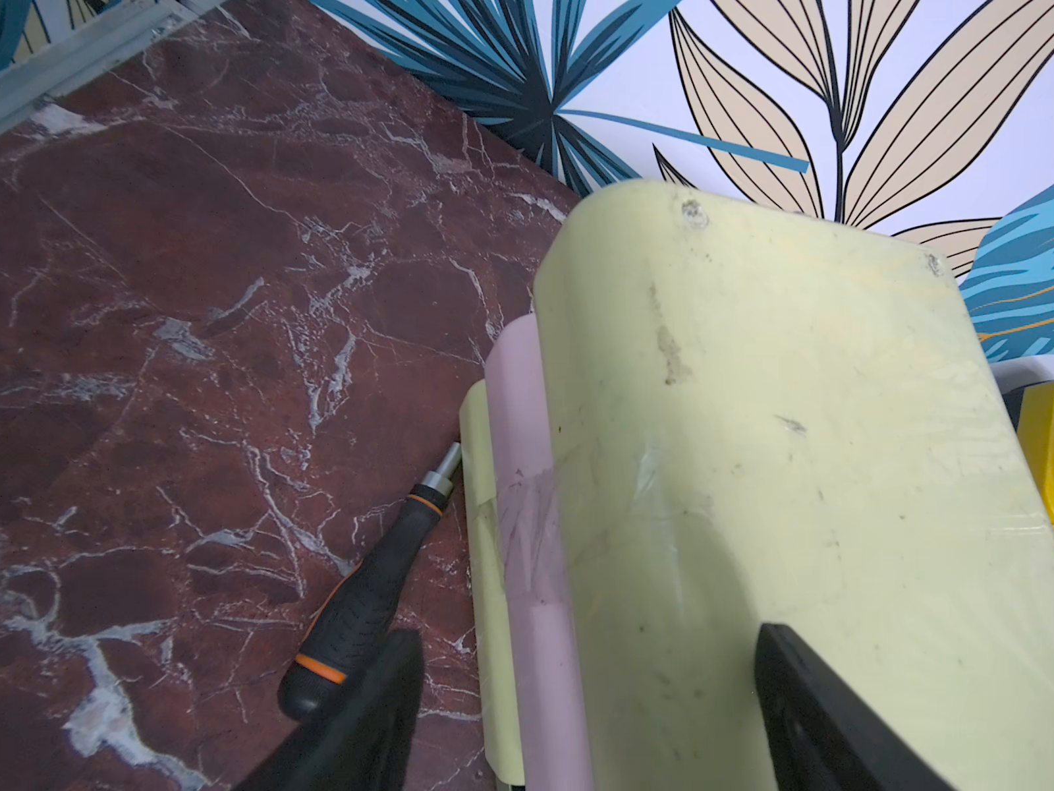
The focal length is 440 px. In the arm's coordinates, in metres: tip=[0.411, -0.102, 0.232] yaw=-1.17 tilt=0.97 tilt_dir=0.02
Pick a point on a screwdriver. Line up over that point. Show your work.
Screwdriver: pixel (352, 621)
Spot straight below the gripper: (420, 614)
Offset right in the image ≈ -0.038 m
Offset up in the image ≈ -0.001 m
Image right, in the arm's axes = (cos(yaw), sin(yaw)) = (cos(-1.17), sin(-1.17)) = (0.390, -0.921)
Image up, in the arm's axes = (-sin(yaw), cos(yaw)) = (0.921, 0.390)
Move = offset right * image right + offset up * image up = -0.038 * (0.390, -0.921) + (-0.001) * (0.921, 0.390) = (-0.016, 0.035) m
New position = tip + move = (0.411, -0.102) + (-0.016, 0.035) = (0.395, -0.067) m
Length of the move = sqrt((-0.016)^2 + 0.035^2) = 0.038 m
Already lined up (within 0.02 m)? 0.038 >= 0.02, so no
